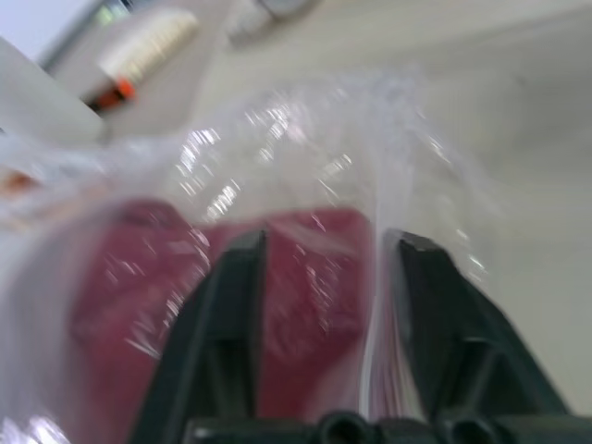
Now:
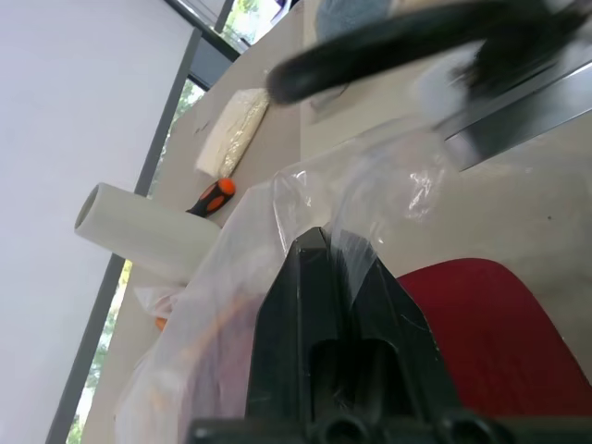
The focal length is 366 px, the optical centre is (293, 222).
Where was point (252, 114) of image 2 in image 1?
[174, 34]
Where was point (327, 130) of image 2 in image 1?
[237, 63]
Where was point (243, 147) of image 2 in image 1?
[156, 62]
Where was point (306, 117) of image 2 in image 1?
[223, 50]
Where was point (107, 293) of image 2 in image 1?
out of view
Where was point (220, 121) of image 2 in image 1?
[140, 33]
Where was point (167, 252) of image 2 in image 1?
[42, 122]
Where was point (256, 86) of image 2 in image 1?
[187, 15]
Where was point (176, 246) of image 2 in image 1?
[53, 119]
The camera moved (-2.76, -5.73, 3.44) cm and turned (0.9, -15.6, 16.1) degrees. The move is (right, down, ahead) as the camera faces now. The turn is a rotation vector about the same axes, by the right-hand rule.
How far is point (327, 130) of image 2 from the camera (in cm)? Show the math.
Match in image 1: (237, 63)
Lens distortion: small
Corrected for the turn = (237, 63) rotated by (-0.9, 15.6, -16.1) degrees = (296, 80)
Shift in y = 80 - 130 = -50 px
Pixels from centre = 80 - 222 = -142 px
Depth = (focal length * move down - pixels from centre * move ahead) / shift = (366 * (-5.73) - (-142) * 3.44) / (-50) = (-2097.18 - (-488.48)) / (-50) = -1608.7 / (-50) = 32.2 cm
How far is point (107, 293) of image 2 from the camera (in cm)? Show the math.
Match in image 1: out of view, so can't triangulate
Depth by eye: about 71.1 cm
